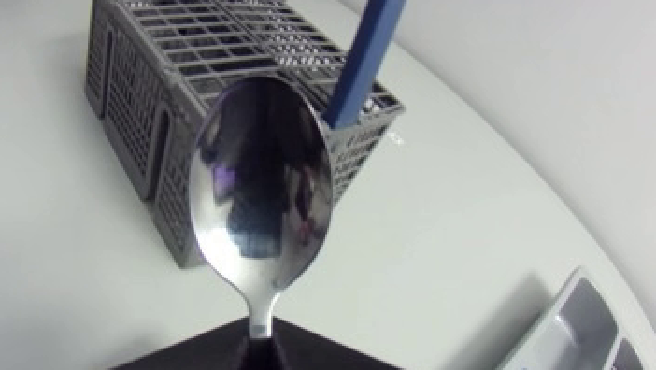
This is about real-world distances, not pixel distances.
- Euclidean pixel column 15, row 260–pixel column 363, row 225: 10.9 in
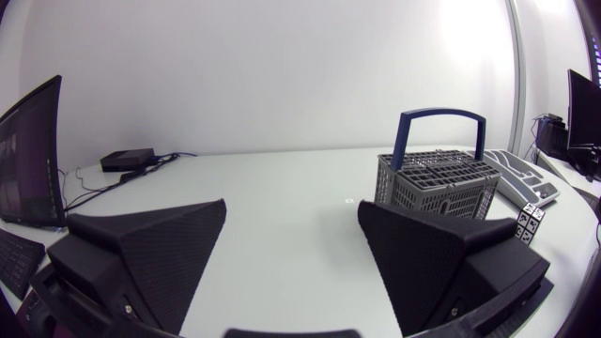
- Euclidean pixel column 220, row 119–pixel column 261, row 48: 11.9 in
